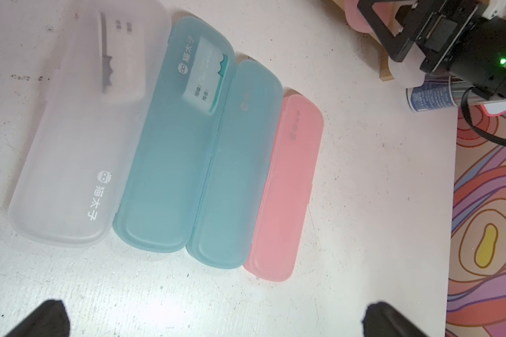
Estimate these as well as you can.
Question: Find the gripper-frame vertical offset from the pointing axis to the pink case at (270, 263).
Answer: Move the gripper 17.9 centimeters down.

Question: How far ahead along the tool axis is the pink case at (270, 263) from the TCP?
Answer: 19.4 centimeters or so.

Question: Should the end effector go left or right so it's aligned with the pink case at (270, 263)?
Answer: From what I can see, right.

